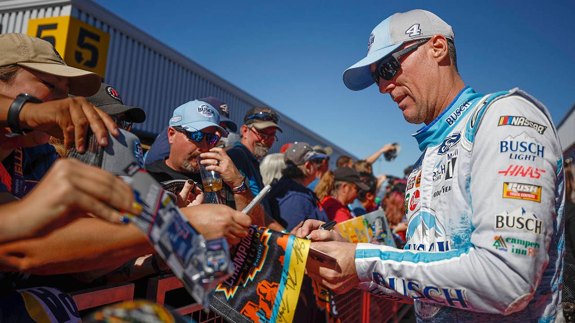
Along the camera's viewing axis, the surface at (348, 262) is 88.1 cm out.
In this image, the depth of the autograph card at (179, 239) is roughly 60.9 cm.
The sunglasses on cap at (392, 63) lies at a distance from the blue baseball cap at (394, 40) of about 5.0 cm.
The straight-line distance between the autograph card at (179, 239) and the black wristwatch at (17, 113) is 32.7 cm.
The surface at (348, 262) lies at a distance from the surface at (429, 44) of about 49.4 cm.
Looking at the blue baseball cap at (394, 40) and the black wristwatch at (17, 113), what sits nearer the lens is the black wristwatch.
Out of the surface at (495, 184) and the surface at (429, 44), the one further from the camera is the surface at (429, 44).
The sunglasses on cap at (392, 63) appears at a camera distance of 102.0 cm.
